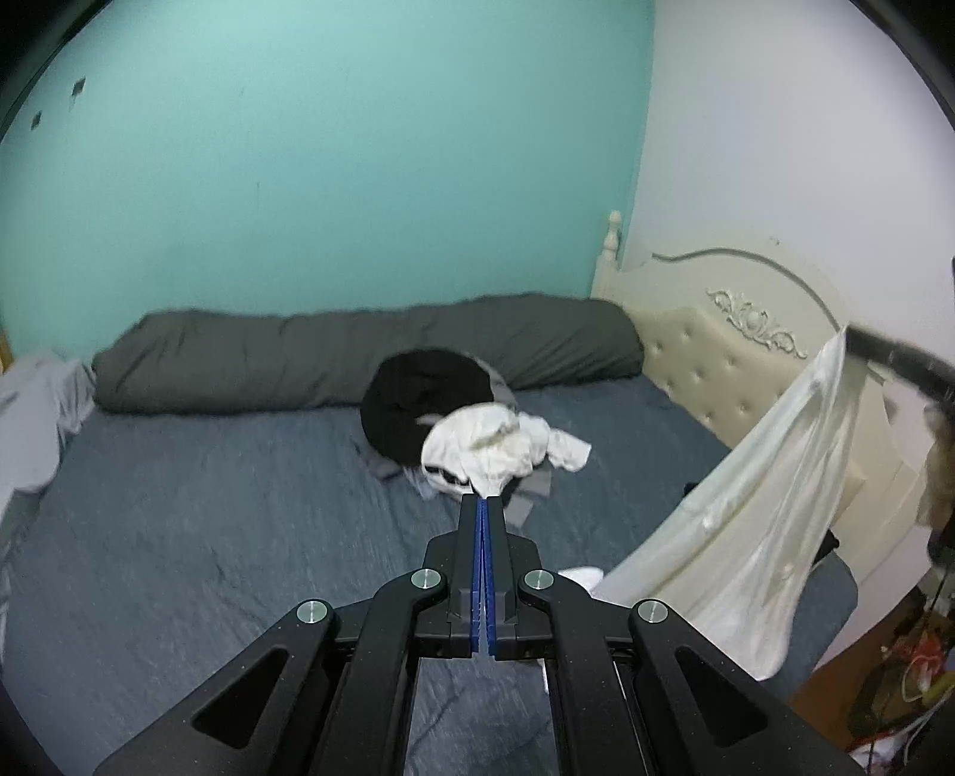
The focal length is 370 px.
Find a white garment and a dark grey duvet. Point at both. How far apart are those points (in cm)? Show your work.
White garment: pixel (489, 446), depth ~ 80.0 cm
Dark grey duvet: pixel (243, 496), depth ~ 63.6 cm
Offset across the image ~ 52.6 cm
Depth offset = 80.0 - 63.6 = 16.4 cm
Distance = sqrt(offset across the image**2 + depth offset**2) = sqrt(52.6**2 + 16.4**2) = 55.1 cm
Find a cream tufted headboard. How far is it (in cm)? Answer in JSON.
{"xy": [727, 324], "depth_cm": 85.7}
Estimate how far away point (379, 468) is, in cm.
76.7
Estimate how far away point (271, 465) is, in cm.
72.5
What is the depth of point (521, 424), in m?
0.897
